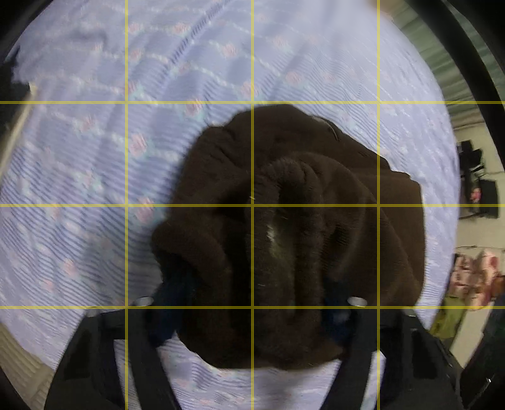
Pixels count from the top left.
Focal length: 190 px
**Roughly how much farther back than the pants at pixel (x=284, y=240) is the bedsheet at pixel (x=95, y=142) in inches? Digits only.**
2.2

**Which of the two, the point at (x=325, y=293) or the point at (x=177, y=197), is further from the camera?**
point at (x=177, y=197)

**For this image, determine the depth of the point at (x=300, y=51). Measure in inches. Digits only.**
7.4

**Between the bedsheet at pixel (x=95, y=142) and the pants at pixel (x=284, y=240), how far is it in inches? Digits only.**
8.0

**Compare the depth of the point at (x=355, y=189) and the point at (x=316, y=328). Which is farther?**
point at (x=355, y=189)

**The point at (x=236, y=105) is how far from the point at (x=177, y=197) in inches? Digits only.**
4.5

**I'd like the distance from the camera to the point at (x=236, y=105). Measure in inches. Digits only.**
6.8

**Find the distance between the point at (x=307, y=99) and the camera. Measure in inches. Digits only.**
7.6

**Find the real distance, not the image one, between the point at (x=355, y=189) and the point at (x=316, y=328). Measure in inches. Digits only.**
3.1

